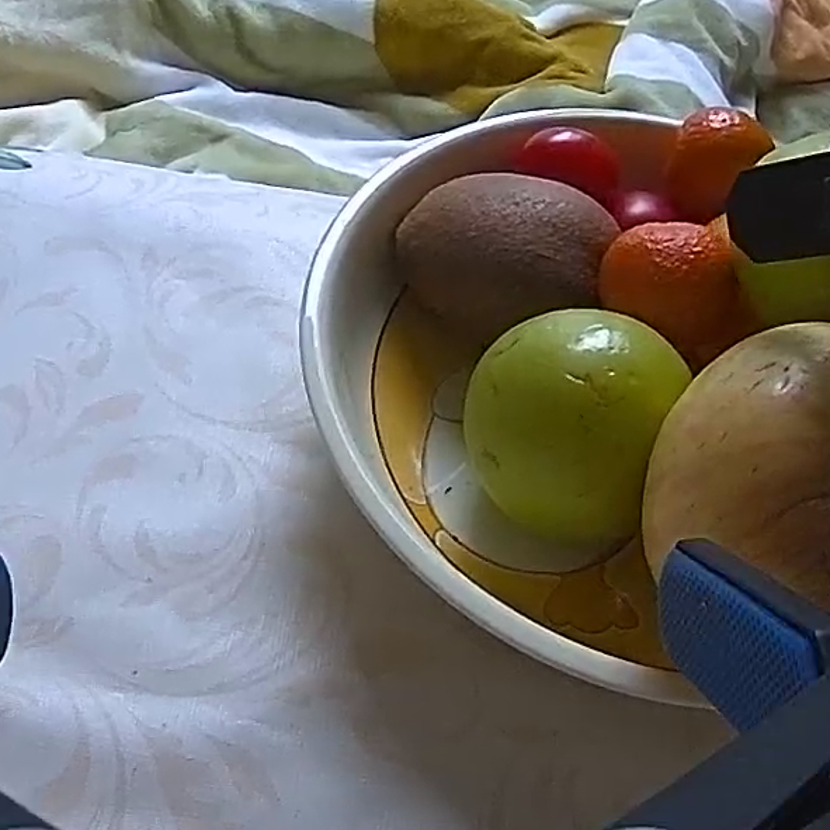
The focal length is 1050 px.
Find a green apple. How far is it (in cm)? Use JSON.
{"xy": [572, 398], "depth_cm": 22.1}
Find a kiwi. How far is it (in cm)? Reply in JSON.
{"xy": [493, 252], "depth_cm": 27.0}
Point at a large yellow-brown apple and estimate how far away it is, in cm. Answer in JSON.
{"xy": [822, 454], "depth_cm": 16.7}
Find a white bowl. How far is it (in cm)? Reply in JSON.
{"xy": [353, 270], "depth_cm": 27.7}
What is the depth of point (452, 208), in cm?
28.2
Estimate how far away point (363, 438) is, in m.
0.247
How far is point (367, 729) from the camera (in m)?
0.218
